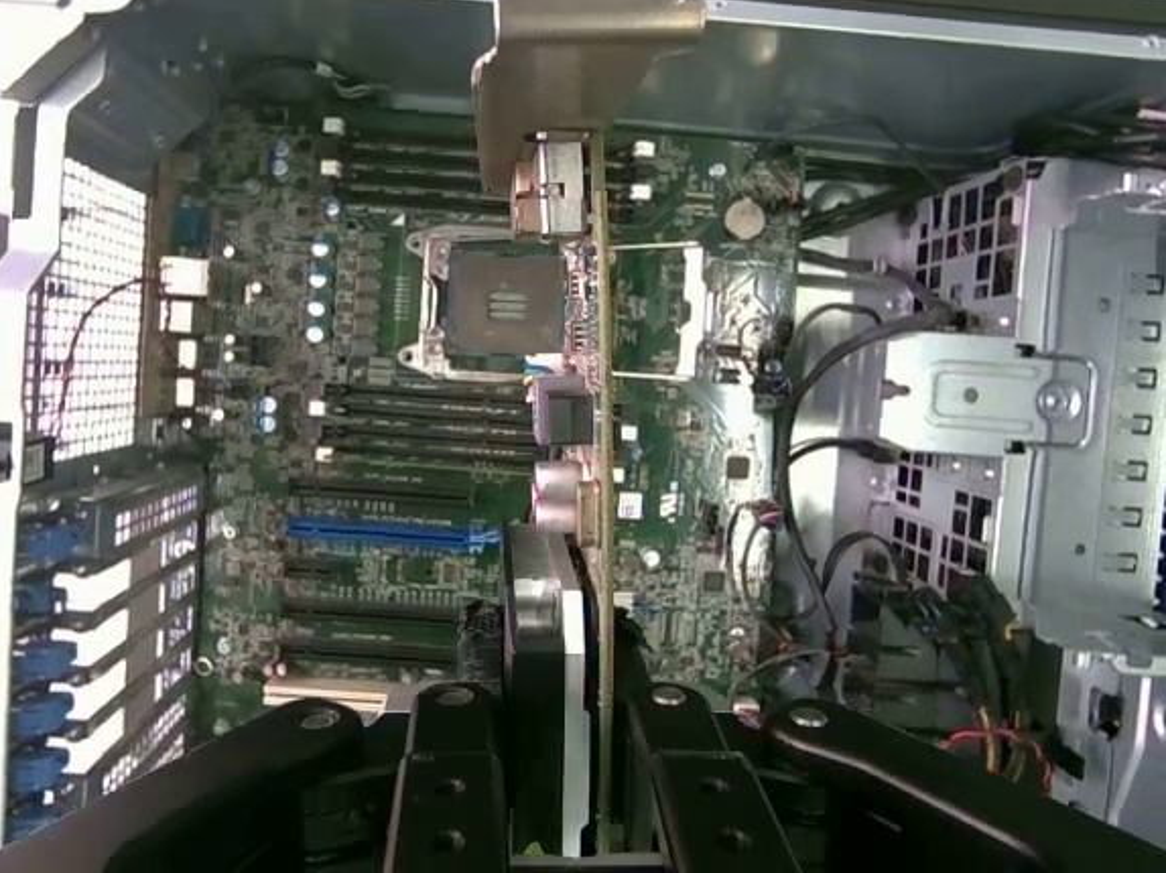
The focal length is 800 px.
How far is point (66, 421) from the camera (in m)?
0.300
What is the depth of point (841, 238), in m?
0.412
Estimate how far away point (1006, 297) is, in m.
0.328
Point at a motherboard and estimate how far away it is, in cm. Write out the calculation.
Position in the image: (397, 356)
Edges: (193, 421), (788, 385)
Apparent span = √((788 − 193)² + (421 − 385)²) = 596 px
True span ≈ 29.2 cm
Depth = focal length × true span ÷ apparent span = 800 × 29.2 ÷ 596 = 39.2 cm
